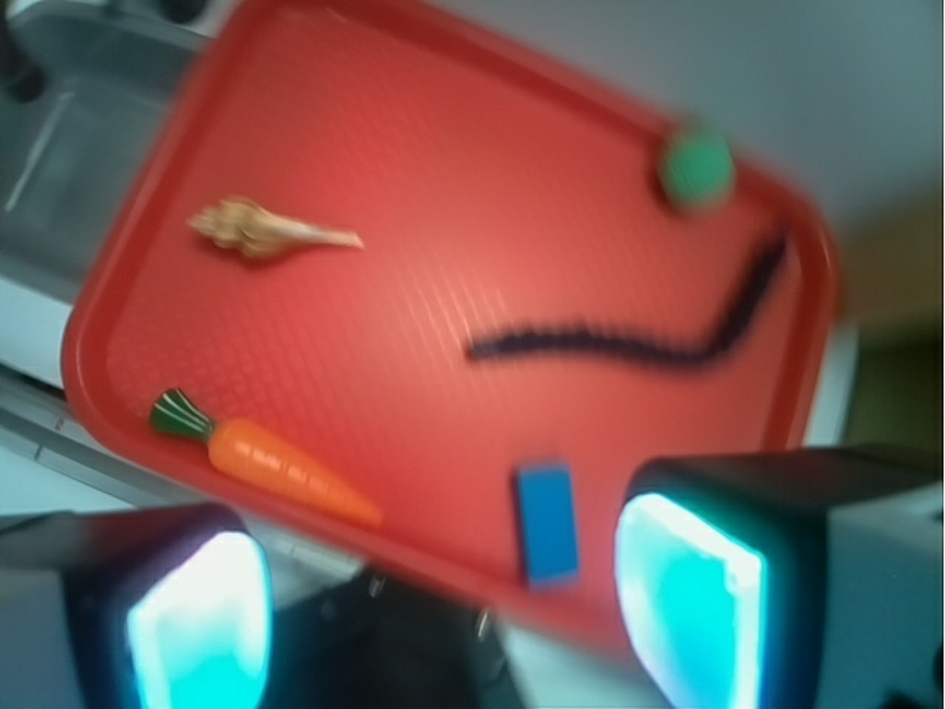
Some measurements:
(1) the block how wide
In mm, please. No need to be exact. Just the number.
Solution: 31
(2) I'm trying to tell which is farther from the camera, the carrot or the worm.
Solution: worm
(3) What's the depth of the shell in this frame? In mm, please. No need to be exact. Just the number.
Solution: 243
